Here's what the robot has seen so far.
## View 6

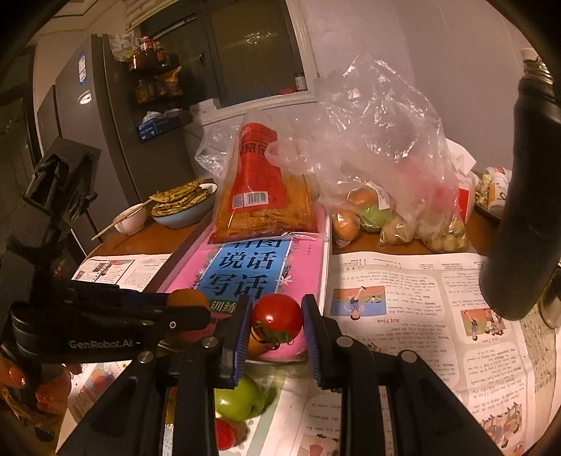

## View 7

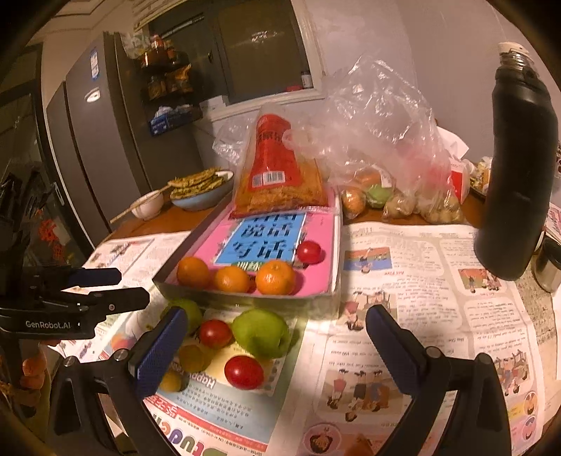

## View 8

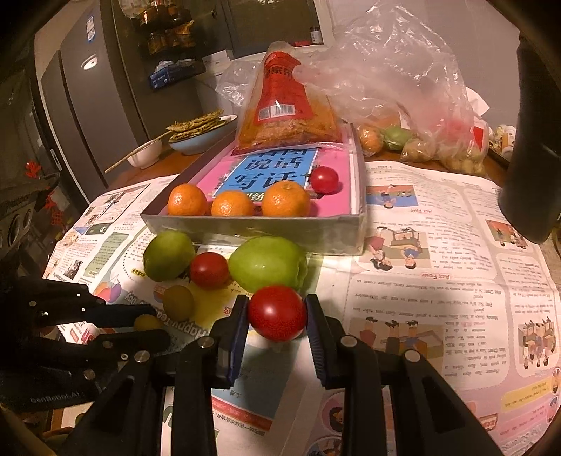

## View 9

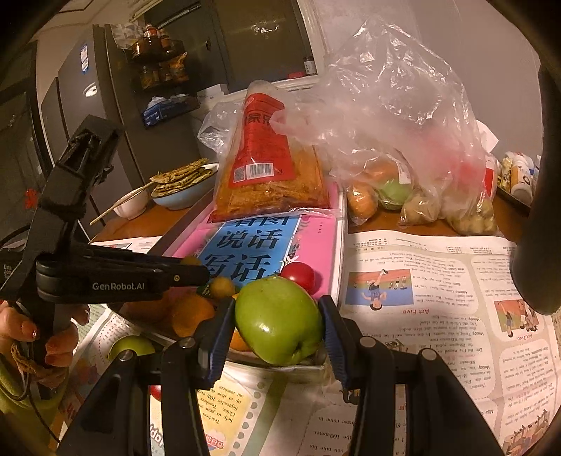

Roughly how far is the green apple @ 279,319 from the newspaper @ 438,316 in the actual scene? roughly 0.14 meters
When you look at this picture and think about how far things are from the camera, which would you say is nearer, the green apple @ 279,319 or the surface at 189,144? The green apple @ 279,319, by the look of it.
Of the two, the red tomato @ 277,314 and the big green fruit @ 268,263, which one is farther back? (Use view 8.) The big green fruit lies farther out.
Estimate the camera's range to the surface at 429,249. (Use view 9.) Close to 0.20 meters.
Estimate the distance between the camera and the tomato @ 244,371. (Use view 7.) It's roughly 0.14 meters from the lens.
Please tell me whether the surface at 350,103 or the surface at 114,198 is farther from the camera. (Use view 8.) The surface at 114,198, by depth.
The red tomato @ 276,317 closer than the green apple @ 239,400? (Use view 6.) Yes.
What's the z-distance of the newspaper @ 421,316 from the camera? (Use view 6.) It's about 0.18 meters away.
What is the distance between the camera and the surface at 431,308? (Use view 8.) Roughly 0.12 meters.
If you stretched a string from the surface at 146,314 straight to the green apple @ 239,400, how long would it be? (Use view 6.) Around 0.09 meters, point to point.
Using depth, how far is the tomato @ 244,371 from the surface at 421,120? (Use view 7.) They're about 0.36 meters apart.
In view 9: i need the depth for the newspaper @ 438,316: It's roughly 0.13 meters from the lens.
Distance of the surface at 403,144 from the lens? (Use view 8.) That's 0.27 meters.
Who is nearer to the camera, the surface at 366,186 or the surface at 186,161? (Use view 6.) The surface at 366,186.
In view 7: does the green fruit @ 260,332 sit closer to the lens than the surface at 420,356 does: No.
